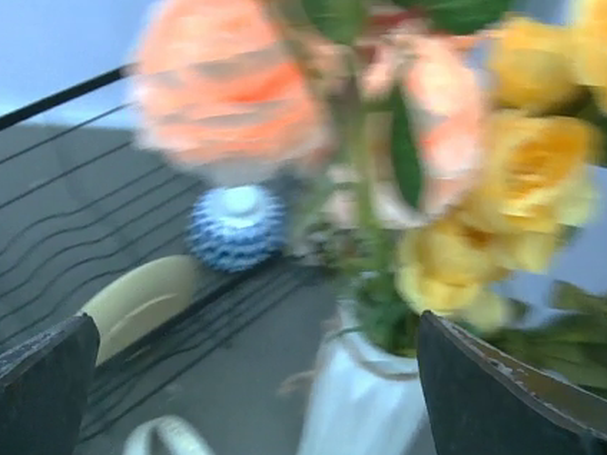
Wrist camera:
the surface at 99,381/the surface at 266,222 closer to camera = the surface at 99,381
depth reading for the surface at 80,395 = 13.3 cm
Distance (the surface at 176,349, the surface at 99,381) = 8.0 cm
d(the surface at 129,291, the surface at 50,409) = 34.8 cm
